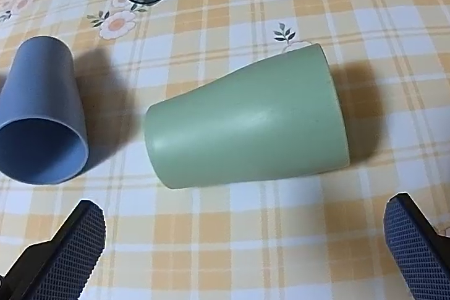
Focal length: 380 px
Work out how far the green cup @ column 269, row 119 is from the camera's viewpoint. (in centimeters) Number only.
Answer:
18.9
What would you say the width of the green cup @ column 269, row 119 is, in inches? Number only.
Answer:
2.4
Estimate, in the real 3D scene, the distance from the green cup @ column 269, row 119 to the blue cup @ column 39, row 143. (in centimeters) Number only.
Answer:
18.8
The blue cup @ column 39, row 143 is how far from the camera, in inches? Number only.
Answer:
10.5
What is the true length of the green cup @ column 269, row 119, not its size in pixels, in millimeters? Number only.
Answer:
105
